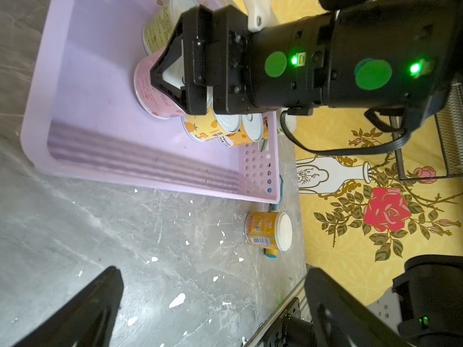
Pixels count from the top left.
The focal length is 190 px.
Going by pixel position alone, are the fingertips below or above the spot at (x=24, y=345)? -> above
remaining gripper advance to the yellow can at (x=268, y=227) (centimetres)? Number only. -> 21.7
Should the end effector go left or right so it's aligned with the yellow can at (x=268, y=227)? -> right
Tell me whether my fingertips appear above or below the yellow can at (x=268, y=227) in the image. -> below
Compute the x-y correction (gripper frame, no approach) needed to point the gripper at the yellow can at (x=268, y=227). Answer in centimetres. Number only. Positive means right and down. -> (10.9, 16.9)
